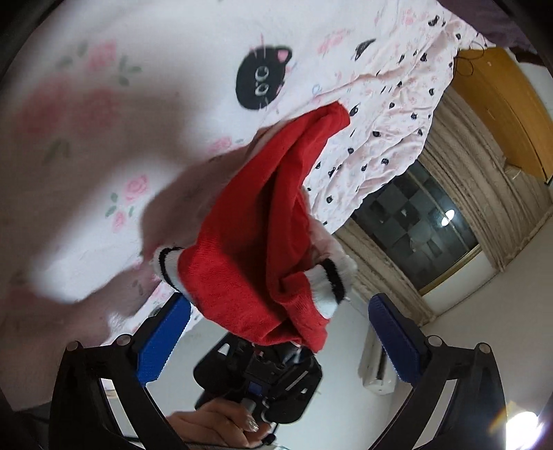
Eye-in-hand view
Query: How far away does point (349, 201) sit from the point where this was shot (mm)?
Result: About 831 millimeters
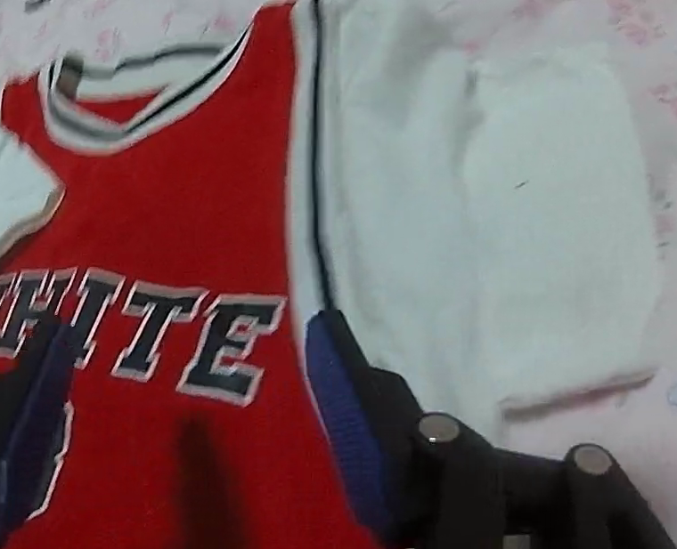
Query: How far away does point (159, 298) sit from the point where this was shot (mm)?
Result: About 190 millimeters
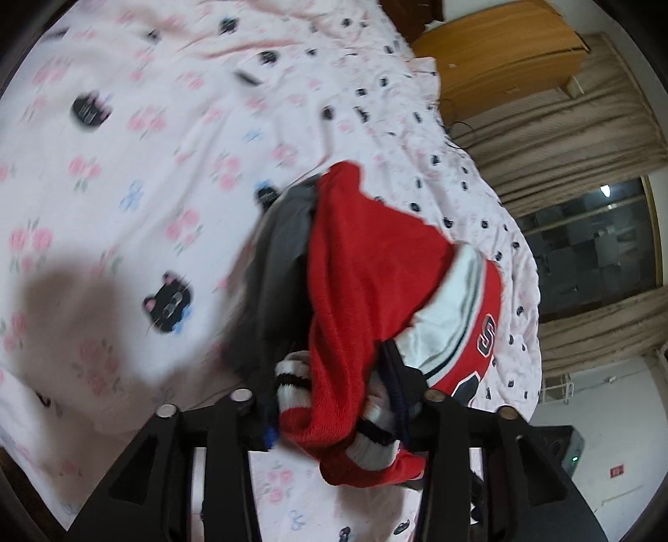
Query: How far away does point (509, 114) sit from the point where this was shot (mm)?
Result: About 1263 millimeters
